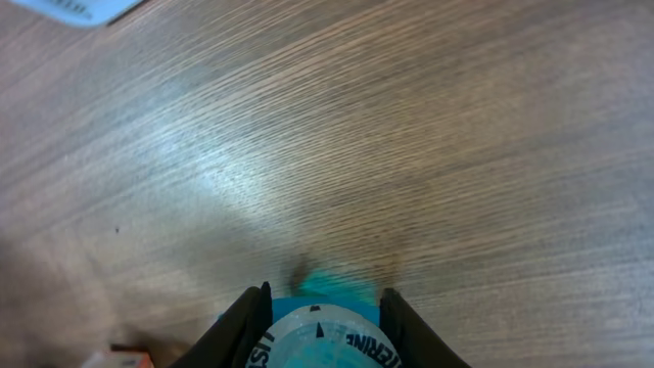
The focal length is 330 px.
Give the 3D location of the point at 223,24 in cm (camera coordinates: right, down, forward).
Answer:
(-6.2, -9.8, 20.3)

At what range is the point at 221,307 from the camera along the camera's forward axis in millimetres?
247

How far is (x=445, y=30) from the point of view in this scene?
17.4cm

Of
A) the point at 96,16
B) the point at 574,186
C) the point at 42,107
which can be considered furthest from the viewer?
the point at 42,107

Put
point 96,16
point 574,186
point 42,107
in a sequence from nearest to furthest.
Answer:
point 574,186
point 96,16
point 42,107

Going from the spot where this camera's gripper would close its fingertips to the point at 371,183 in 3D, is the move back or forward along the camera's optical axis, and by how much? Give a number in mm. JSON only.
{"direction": "forward", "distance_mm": 106}

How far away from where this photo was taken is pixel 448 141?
185mm

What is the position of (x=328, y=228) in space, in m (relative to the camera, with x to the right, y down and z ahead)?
(0.003, 0.029, 0.213)

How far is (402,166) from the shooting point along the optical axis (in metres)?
0.194

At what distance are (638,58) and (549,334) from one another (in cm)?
15.4

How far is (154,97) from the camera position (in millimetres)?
225

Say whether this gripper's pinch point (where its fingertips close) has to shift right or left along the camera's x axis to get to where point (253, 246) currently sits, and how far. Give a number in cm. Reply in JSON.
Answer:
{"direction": "left", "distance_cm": 4.8}

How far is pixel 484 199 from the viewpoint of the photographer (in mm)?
186

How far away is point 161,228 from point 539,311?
0.838ft

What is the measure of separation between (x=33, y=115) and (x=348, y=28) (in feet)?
0.824

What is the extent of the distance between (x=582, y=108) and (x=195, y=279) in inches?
10.45

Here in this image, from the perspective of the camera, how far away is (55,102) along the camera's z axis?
0.808 ft

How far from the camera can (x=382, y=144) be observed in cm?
19.4

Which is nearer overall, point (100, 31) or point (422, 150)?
point (422, 150)

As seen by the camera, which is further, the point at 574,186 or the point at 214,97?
the point at 214,97

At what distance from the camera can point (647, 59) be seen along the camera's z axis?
156 millimetres

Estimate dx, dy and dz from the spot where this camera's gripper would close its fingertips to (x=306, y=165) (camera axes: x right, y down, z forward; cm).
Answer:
(-1.1, -4.6, 11.3)

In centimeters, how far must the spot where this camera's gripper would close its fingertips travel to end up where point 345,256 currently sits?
12.1

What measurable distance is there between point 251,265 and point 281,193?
58 millimetres

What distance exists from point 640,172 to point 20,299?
471 mm

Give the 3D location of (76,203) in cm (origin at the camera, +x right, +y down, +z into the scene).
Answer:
(-19.8, 1.6, 26.2)

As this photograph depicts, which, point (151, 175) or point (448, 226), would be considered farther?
point (151, 175)
